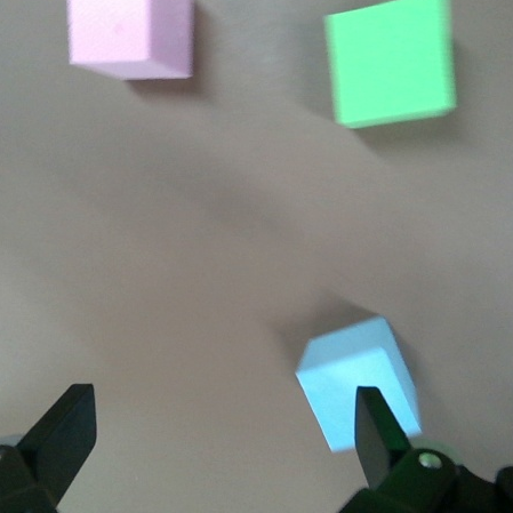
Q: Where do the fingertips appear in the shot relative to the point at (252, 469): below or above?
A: above
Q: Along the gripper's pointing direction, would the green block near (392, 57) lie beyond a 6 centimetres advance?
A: yep
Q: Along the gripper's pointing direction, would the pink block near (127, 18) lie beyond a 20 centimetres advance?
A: nope
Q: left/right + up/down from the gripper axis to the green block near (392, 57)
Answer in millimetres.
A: right 87; up 157
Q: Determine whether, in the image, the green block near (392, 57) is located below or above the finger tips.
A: above
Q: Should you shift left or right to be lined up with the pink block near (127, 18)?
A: left
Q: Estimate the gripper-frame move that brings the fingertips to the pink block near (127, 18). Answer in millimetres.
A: left 71; up 196; forward 137
